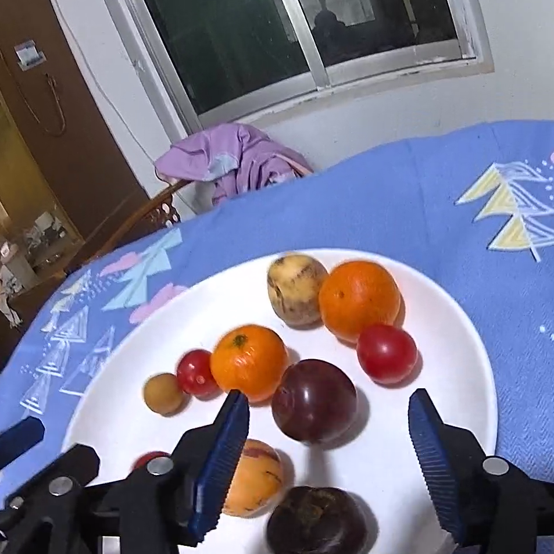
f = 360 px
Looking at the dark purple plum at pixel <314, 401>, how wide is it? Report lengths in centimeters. about 3.8 centimeters
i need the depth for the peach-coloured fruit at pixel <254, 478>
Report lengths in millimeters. about 140 millimeters
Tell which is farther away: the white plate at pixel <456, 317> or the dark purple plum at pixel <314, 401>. the white plate
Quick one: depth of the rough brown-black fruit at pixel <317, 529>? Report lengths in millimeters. about 115 millimeters
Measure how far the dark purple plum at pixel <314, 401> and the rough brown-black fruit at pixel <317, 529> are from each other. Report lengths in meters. about 0.054 meters
